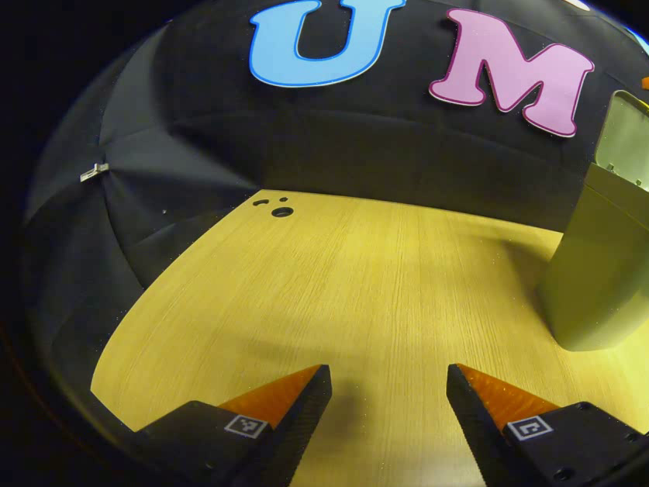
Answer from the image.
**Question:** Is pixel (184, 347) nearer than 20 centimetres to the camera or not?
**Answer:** nope

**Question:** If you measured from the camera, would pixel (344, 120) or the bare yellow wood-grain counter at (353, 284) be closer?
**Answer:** the bare yellow wood-grain counter at (353, 284)

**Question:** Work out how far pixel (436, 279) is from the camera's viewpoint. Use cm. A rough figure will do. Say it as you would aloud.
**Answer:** thirty-eight centimetres

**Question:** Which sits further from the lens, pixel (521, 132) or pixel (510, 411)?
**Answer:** pixel (521, 132)

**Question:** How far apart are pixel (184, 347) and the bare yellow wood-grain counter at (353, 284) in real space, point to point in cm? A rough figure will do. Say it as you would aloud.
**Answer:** twenty-eight centimetres

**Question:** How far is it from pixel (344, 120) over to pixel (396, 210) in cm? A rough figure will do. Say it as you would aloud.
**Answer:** twenty-nine centimetres

